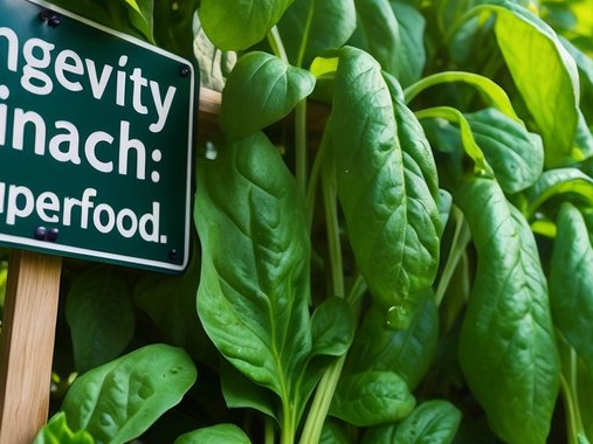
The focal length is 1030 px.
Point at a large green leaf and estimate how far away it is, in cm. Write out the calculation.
Position in the image: (385, 185)
Edge pixels: (357, 50), (409, 321)
Apparent span = sqrt((409 - 357)^2 + (321 - 50)^2) = 276 px
Physical span ≈ 16.6 cm
Distance from the camera = focal length * physical span / apparent span = 1030 * 16.6 / 276 = 61.9 cm
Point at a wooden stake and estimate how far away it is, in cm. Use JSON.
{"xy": [22, 390], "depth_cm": 59.2}
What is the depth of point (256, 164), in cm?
67.4
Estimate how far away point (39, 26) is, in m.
0.592
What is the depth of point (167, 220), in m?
0.650
